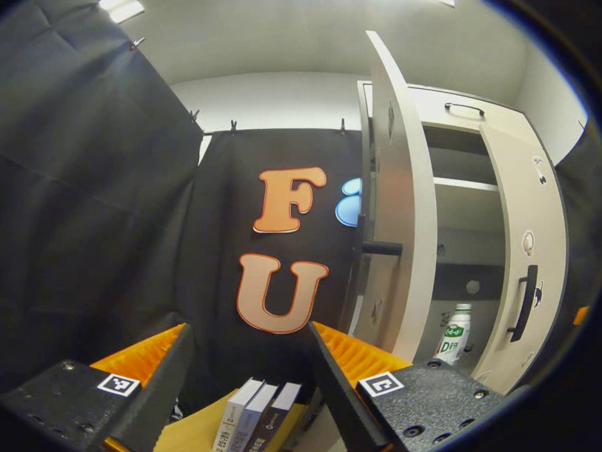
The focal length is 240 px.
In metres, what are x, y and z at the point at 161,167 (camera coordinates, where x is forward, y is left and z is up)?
(0.690, 0.475, 0.230)

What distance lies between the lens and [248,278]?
0.838 m

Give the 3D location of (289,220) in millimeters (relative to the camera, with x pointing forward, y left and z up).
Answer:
(889, 44, 23)

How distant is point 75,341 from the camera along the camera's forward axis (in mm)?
300

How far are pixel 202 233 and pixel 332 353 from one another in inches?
33.96

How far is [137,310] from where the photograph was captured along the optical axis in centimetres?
56.1

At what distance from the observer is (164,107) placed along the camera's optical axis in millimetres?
652

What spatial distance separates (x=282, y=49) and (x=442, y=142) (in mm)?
1785

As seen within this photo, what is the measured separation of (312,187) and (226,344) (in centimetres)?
77.7

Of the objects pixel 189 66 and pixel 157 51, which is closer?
pixel 157 51

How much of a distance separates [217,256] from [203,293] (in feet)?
0.574

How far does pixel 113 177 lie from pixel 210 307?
64.2 cm

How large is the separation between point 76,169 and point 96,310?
1.332 ft

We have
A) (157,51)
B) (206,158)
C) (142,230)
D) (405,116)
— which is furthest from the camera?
(157,51)

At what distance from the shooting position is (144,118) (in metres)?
0.548

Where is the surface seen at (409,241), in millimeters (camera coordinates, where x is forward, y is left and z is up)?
(141, -71, -12)

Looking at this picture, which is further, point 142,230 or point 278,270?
point 278,270

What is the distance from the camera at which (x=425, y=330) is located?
0.534 meters

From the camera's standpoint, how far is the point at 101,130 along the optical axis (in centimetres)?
38.4

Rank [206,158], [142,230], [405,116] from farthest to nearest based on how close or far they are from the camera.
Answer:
[206,158] > [142,230] > [405,116]

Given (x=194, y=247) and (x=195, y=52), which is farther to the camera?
(x=195, y=52)

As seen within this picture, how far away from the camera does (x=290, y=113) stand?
4.754 feet

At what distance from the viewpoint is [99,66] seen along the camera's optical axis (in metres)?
0.294
